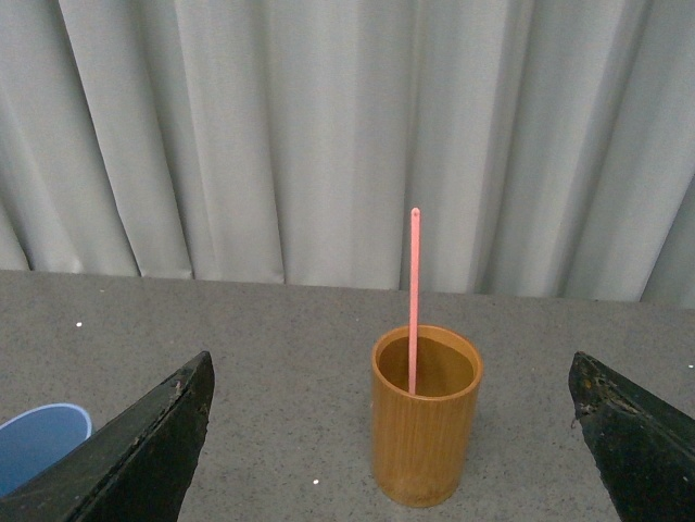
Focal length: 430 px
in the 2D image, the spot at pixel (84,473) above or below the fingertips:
Below
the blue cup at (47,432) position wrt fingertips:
Left by 0.22 metres, down by 0.18 metres and forward by 0.12 metres
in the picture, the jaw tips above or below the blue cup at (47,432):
Above
